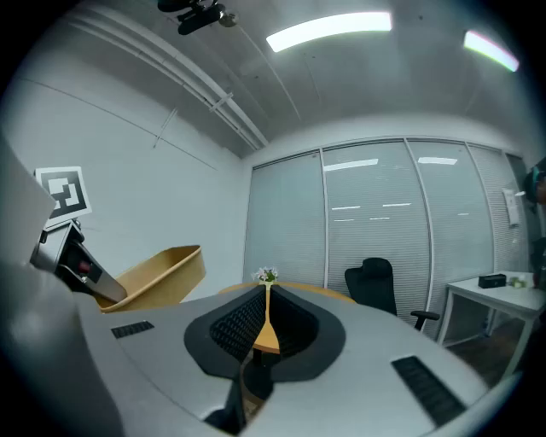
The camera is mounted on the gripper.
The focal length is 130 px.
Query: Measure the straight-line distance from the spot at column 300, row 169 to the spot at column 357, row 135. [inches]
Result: 33.1 inches.
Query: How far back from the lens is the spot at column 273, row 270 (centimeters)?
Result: 105.1 centimeters.
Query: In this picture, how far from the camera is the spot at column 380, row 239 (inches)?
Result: 40.3 inches.
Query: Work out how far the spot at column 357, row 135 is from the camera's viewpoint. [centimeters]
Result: 124.1 centimeters.
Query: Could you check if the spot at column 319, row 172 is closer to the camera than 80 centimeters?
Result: Nope.
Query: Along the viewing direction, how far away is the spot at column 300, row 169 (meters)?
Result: 1.528 meters.
